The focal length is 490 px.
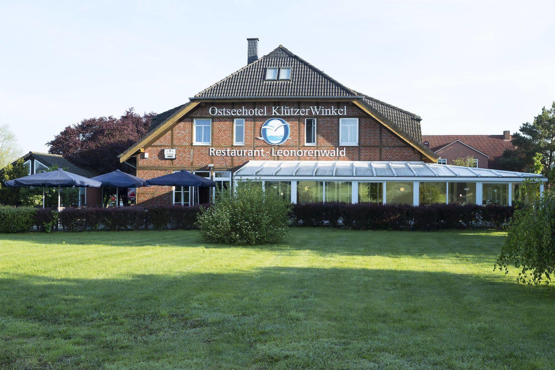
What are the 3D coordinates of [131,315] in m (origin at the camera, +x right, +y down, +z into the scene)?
(-1.60, 1.42, 5.34)

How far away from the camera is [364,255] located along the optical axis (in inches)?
404

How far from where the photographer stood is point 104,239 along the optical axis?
13391mm

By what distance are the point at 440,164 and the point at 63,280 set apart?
17.6 meters

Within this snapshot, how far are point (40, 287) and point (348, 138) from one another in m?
17.1

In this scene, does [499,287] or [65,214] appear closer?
[499,287]

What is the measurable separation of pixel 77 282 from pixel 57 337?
2.54 metres

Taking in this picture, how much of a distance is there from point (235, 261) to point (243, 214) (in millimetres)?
3311

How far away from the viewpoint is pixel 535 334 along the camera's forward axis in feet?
15.6

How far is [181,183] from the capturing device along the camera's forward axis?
18766 millimetres

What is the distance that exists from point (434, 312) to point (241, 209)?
24.9 ft

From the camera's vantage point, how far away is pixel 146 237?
1407 centimetres

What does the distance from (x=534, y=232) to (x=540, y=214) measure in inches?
9.9

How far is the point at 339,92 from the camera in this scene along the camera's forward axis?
21.7 metres

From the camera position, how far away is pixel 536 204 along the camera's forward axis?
6.61 meters

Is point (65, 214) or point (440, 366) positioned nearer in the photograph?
point (440, 366)

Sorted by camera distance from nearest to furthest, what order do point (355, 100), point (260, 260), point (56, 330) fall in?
1. point (56, 330)
2. point (260, 260)
3. point (355, 100)

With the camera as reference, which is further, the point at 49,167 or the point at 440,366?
the point at 49,167

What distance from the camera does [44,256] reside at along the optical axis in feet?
31.8

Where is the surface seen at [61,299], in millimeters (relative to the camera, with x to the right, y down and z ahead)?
(-2644, 1397, 5961)

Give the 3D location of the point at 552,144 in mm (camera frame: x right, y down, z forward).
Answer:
(25774, -3840, 45719)

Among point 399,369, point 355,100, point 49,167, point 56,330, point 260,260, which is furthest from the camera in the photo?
point 49,167

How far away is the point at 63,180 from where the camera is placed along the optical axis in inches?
650
